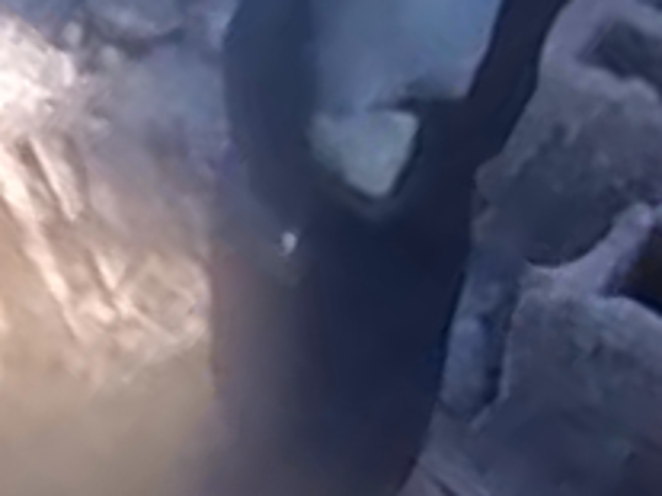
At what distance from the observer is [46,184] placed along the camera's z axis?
55.99 inches

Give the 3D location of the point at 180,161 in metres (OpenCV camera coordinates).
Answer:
(-0.115, -0.066, 1.440)

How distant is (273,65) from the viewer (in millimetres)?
646

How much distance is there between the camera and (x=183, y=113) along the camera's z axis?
58.23 inches

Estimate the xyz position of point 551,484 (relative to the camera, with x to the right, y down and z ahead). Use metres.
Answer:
(0.150, 0.162, 1.239)

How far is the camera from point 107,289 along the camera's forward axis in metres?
1.351

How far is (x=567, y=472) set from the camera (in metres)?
1.242

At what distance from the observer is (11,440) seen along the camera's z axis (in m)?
1.251

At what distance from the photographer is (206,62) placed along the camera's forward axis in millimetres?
1536

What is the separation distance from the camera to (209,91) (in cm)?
149.7

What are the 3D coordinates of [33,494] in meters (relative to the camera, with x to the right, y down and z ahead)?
(-0.195, 0.162, 1.224)

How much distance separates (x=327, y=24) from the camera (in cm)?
64.4
